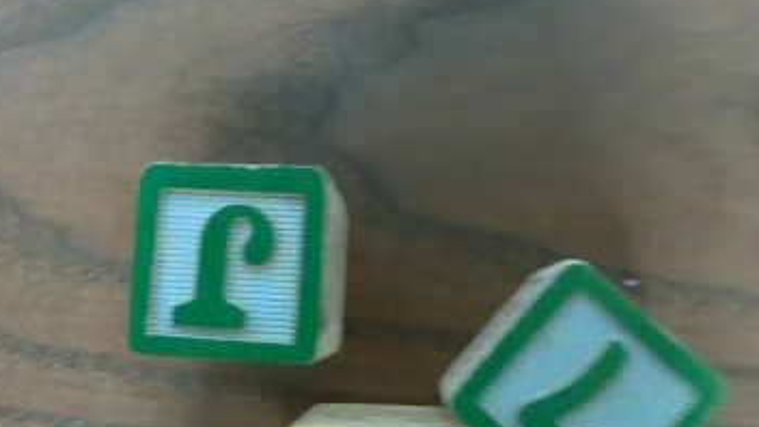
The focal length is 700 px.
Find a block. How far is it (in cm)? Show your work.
Pixel: (238, 281)
Edges: (235, 358), (242, 166)
Size in pixels = sqrt((242 - 235)**2 + (358 - 166)**2) = 192 px
True size ~ 2.9 cm
Distance = focal length * true size / size in pixels = 700 * 2.9 / 192 = 10.6 cm
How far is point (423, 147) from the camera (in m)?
0.138
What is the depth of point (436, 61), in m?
0.140
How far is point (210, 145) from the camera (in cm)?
14.1
